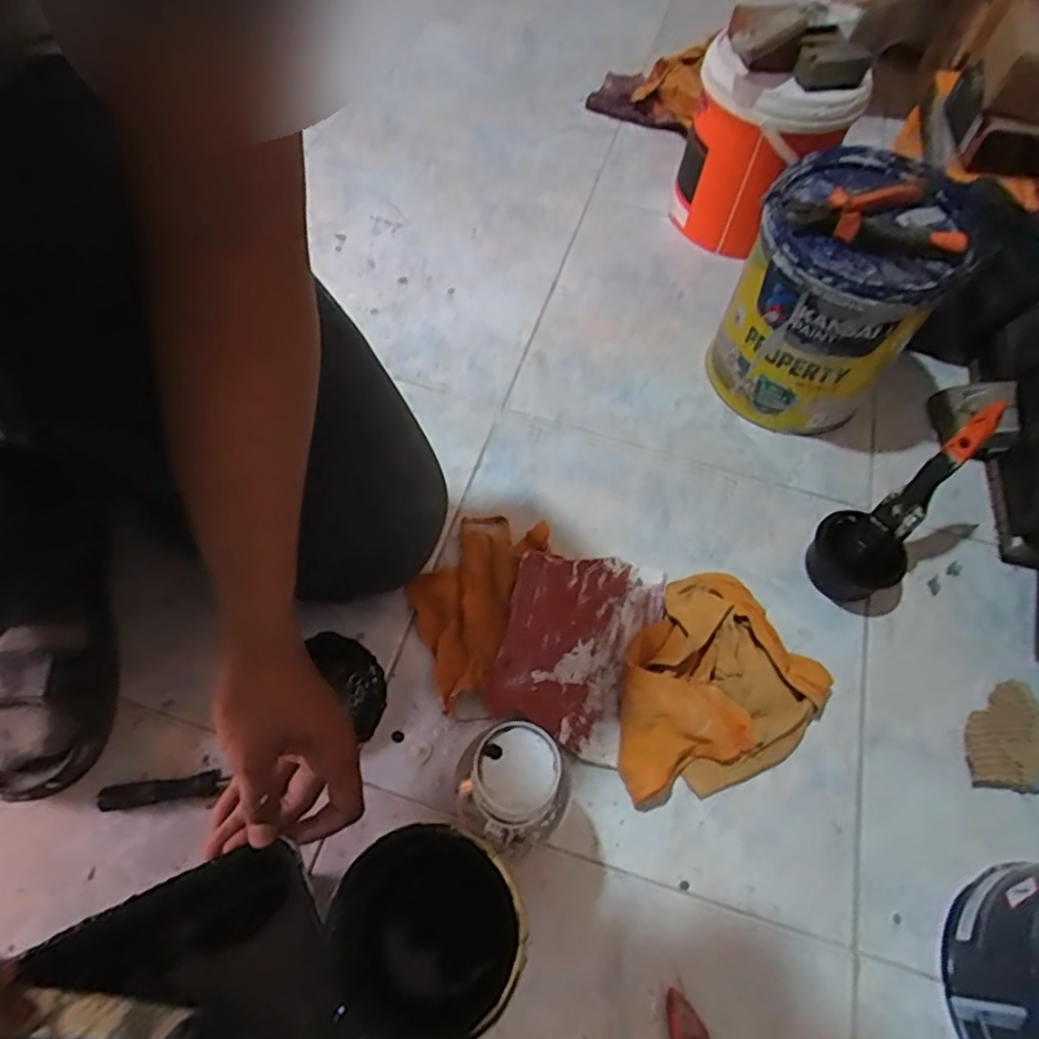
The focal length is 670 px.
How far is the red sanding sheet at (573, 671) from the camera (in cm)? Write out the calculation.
Endpoints: (619, 559), (562, 747)
Actual size ≈ 16.7 cm
Size in pixels = √((619 − 562)² + (747 − 559)²) = 196 px
Distance from the camera = focal length × actual size ÷ size in pixels = 670 × 16.7 ÷ 196 = 57.1 cm
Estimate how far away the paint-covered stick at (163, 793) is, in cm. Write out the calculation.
Endpoints: (96, 800), (229, 782)
Actual size ≈ 10.1 cm
Size in pixels = √((229 − 96)² + (800 − 782)²) = 134 px
Distance from the camera = focal length × actual size ÷ size in pixels = 670 × 10.1 ÷ 134 = 50.5 cm
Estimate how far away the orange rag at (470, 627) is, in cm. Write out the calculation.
Endpoints: (542, 522), (451, 714)
Actual size ≈ 18.8 cm
Size in pixels = √((542 − 451)² + (714 − 522)²) = 212 px
Distance from the camera = focal length × actual size ÷ size in pixels = 670 × 18.8 ÷ 212 = 59.4 cm
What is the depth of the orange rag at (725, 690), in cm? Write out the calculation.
Endpoints: (705, 573), (705, 798)
Actual size ≈ 18.8 cm
Size in pixels = 798 − 573 = 225 px
Distance from the camera = focal length × actual size ÷ size in pixels = 670 × 18.8 ÷ 225 = 56.0 cm
